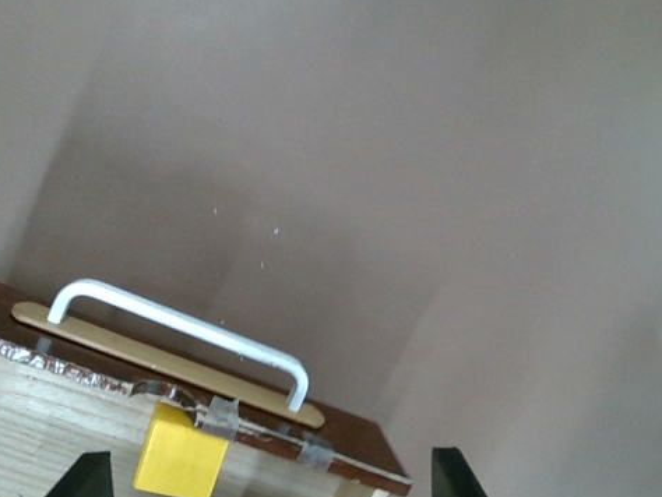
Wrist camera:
pixel (655, 366)/pixel (144, 363) farther from lens: Pixel (655, 366).
pixel (131, 228) z distance from camera: 18 inches.
distance camera to pixel (172, 472): 13 inches.
measured distance pixel (172, 472) to pixel (333, 154): 11 inches.
z offset pixel (616, 279) from pixel (333, 154): 3 inches.
pixel (327, 328) depth from viewpoint: 20 inches.
